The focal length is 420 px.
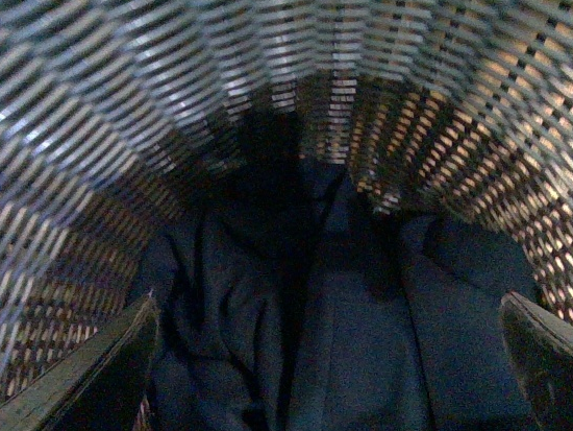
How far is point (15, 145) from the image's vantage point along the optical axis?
19.7 centimetres

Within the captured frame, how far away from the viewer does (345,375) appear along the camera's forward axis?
255 mm

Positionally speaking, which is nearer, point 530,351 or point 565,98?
point 530,351

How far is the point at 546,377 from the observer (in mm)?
83

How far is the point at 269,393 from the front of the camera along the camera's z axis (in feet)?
0.88

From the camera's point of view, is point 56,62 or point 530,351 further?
point 56,62

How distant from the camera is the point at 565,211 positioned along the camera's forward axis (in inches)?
9.32

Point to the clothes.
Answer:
[368, 374]

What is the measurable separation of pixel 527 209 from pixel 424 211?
9.3cm

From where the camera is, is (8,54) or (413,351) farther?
(413,351)

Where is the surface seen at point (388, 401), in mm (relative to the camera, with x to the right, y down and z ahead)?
(60, 109, 245)

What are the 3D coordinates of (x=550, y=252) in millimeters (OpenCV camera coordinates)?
(165, 23, 257)

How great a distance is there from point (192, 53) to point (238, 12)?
34 millimetres

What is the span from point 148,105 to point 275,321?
16.4 centimetres

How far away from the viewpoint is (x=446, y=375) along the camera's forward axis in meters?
0.24

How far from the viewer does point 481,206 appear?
0.30 metres

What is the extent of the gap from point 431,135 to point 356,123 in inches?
2.42

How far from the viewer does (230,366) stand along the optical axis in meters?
0.29
